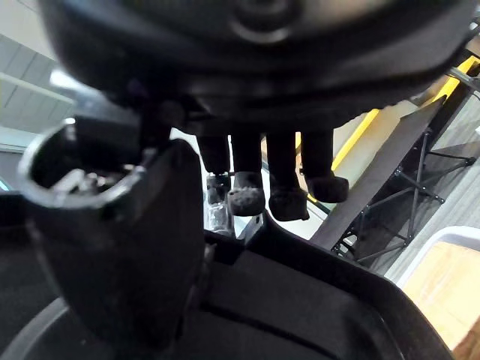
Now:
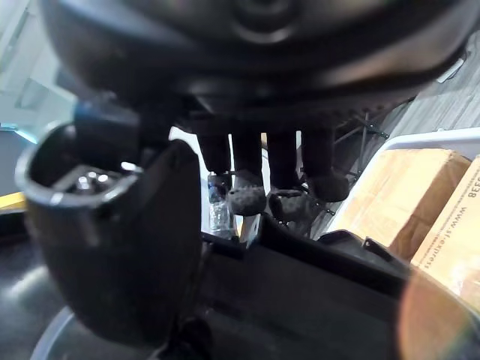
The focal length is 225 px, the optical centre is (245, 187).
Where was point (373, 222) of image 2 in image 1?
hidden
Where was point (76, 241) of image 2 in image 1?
on the gripper
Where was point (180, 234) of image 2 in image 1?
on the gripper
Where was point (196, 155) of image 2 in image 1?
on the gripper
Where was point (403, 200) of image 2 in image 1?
[460, 310]
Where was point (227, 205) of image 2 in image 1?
moved
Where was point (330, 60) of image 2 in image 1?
on the gripper
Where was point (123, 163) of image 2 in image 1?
moved
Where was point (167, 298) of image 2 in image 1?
on the gripper
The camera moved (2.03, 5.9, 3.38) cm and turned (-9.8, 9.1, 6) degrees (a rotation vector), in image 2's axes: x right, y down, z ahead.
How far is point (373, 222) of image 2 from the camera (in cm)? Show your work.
Same point in image 1: hidden, so can't triangulate
Estimated depth ≈ 35.0 cm
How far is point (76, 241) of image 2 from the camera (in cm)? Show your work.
Same point in image 1: it moves with the camera, so can't triangulate
Estimated depth ≈ 4.1 cm
